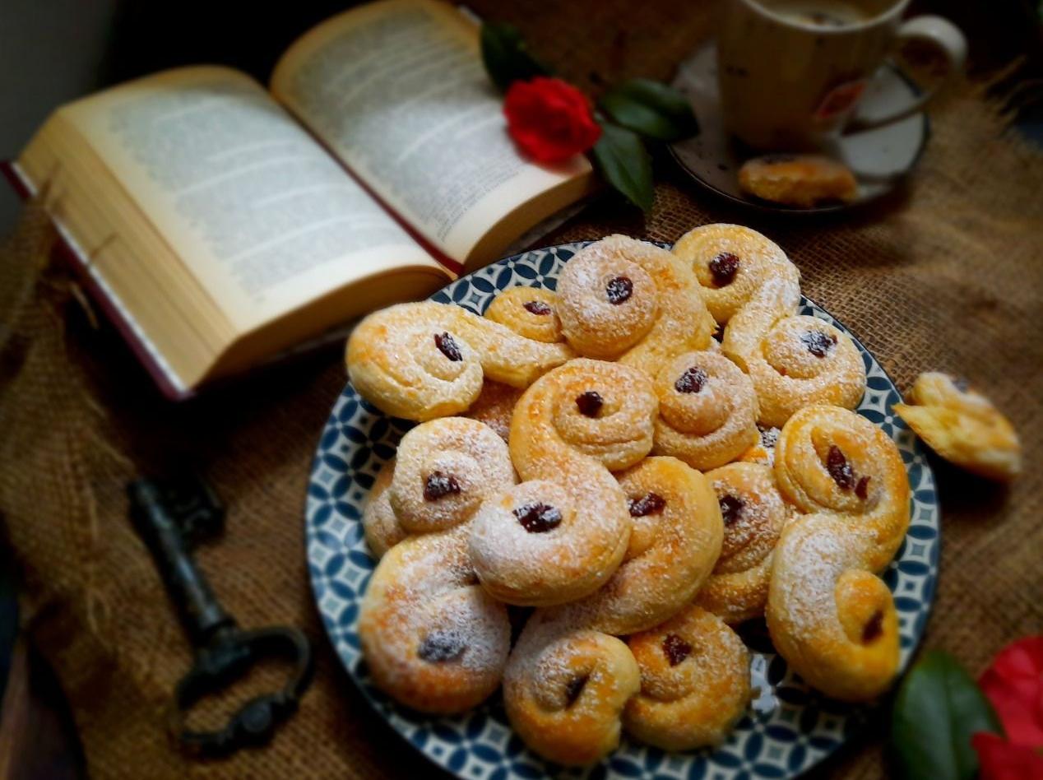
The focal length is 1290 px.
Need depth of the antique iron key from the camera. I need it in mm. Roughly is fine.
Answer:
541 mm
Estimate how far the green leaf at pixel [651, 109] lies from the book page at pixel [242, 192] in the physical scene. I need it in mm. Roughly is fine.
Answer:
207 mm
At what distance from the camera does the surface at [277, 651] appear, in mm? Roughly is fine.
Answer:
540 mm
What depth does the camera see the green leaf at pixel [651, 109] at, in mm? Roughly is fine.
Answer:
648 mm
